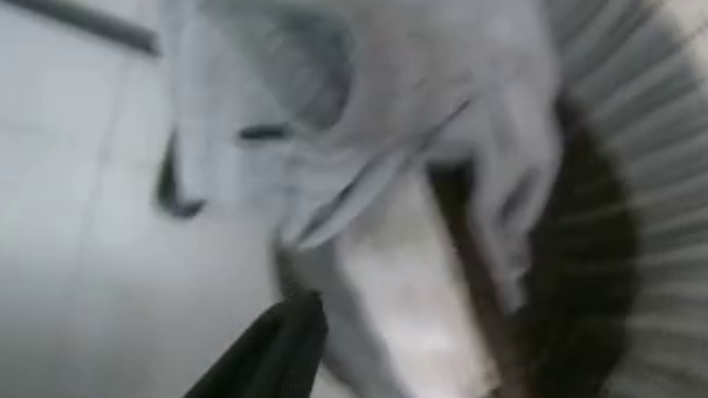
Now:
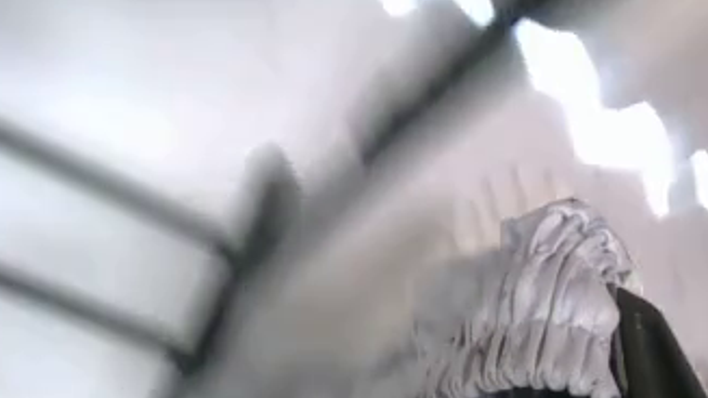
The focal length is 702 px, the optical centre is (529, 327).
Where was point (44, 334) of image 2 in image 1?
[5, 40]
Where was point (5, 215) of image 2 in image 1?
out of view
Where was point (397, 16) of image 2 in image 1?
out of view
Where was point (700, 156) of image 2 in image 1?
out of view
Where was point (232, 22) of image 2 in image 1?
out of view
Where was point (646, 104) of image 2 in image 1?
out of view
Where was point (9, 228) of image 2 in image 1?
out of view
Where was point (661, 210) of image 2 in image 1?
out of view
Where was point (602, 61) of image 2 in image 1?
out of view
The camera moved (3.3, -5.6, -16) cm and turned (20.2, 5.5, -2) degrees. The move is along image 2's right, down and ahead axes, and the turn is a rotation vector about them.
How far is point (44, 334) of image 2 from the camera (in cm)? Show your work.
Match in image 1: (5, 40)
Lens distortion: too large to triangulate
Estimated depth ≈ 73.2 cm
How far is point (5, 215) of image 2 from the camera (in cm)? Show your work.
Match in image 1: out of view, so can't triangulate
Estimated depth ≈ 73.2 cm
